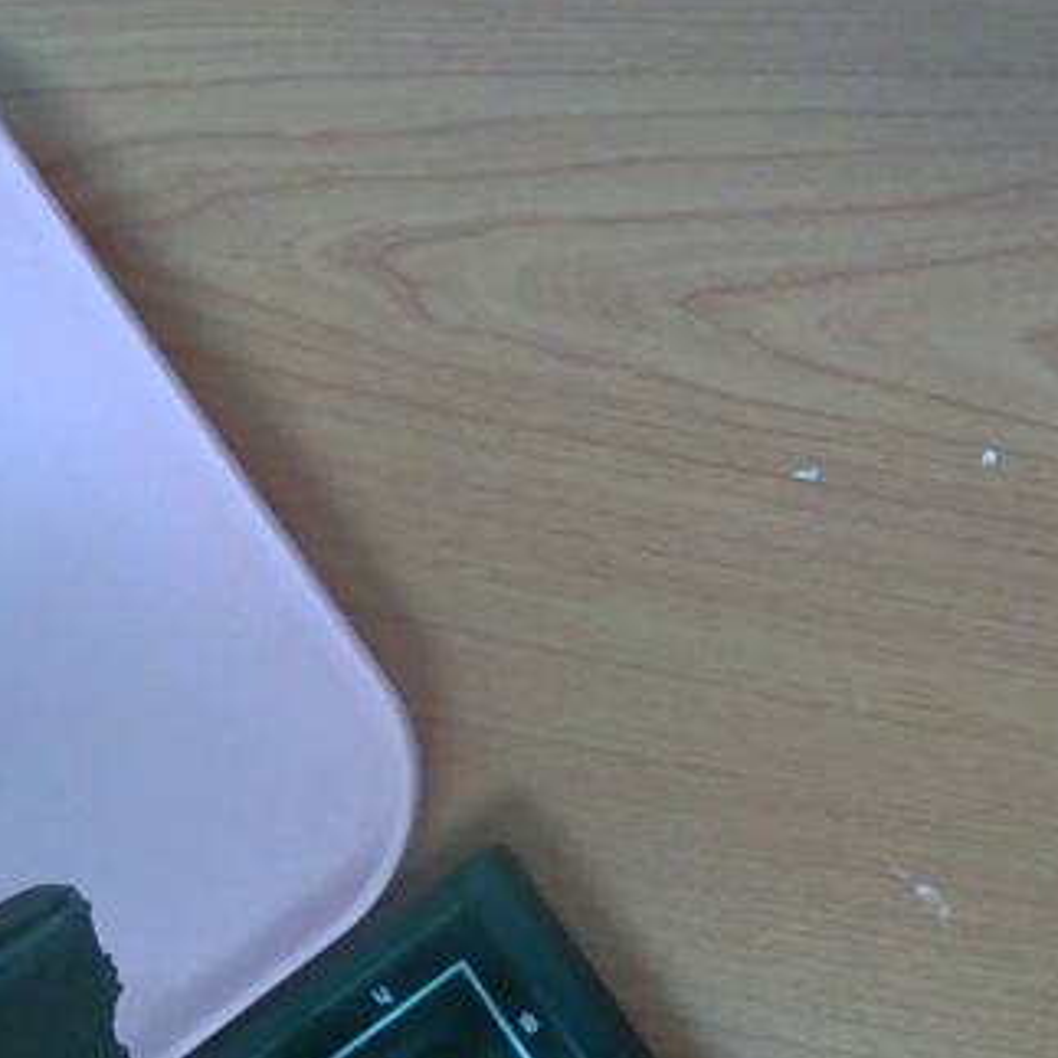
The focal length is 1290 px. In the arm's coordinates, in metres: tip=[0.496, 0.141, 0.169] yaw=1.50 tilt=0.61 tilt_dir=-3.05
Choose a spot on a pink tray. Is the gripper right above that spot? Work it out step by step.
Pink tray: at (4, 640)
Where the gripper would land: (831, 825)
Error right in the picture ~ -0.174 m
Error up in the picture ~ 0.035 m
Picture right, in the arm's axes = (cos(yaw), sin(yaw)) = (cos(1.50), sin(1.50)) = (0.071, 0.997)
Picture up, in the arm's axes = (-sin(yaw), cos(yaw)) = (-0.997, 0.071)
Move = error right * picture right + error up * picture up = -0.174 * (0.071, 0.997) + 0.035 * (-0.997, 0.071) = (-0.047, -0.171) m
Goal = tip + move = (0.496, 0.141) + (-0.047, -0.171) = (0.449, -0.030) m
Distance to move = sqrt((-0.047)**2 + (-0.171)**2) = 0.177 m
Lined up (within 0.02 m)? 0.177 >= 0.02, so no
